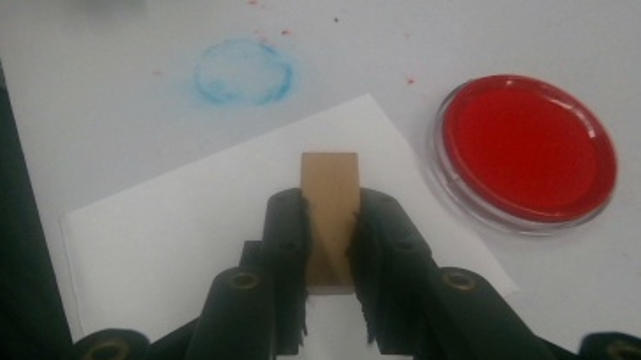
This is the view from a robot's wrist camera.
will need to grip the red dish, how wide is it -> 7.7 cm
